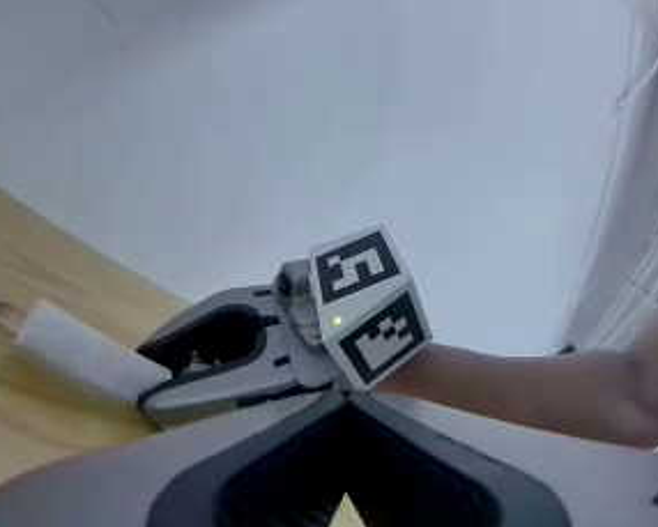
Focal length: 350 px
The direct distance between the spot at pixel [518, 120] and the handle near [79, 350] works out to 33.3 inches.
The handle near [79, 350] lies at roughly 7.2 inches from the camera.
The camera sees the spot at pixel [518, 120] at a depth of 26.7 inches.
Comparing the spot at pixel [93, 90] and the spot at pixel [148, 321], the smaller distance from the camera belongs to the spot at pixel [93, 90].
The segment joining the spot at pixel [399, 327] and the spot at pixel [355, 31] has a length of 14.0 inches.
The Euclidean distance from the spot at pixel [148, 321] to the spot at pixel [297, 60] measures 13.0 inches.
